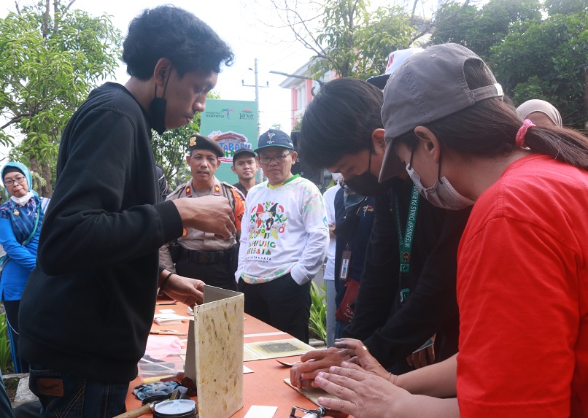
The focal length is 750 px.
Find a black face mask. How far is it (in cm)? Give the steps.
Position in the image: (159, 110)
Edge pixels: (155, 131), (170, 68)
Size in pixels = √((170 - 155)² + (131 - 68)²) = 65 px
Physical size ≈ 11.8 cm
Depth = focal length · physical size / size in pixels = 750 · 11.8 / 65 = 136.2 cm
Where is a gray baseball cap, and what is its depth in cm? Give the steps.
Position in the image: (427, 95)
Edge pixels: (379, 179), (470, 51)
Size in pixels = √((470 - 379)² + (179 - 51)²) = 157 px
Physical size ≈ 23.6 cm
Depth = focal length · physical size / size in pixels = 750 · 23.6 / 157 = 112.7 cm
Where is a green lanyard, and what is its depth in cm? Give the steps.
Position in the image: (405, 241)
Edge pixels: (403, 303), (413, 184)
Size in pixels = √((413 - 403)² + (303 - 184)²) = 119 px
Physical size ≈ 24.1 cm
Depth = focal length · physical size / size in pixels = 750 · 24.1 / 119 = 151.9 cm
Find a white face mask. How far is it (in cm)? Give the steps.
Position in the image: (440, 192)
Edge pixels: (406, 171), (470, 206)
Size in pixels = √((470 - 406)² + (206 - 171)²) = 73 px
Physical size ≈ 11.3 cm
Depth = focal length · physical size / size in pixels = 750 · 11.3 / 73 = 116.1 cm
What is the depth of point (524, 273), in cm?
89.0
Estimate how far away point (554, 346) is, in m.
0.885
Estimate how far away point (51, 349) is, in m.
1.258
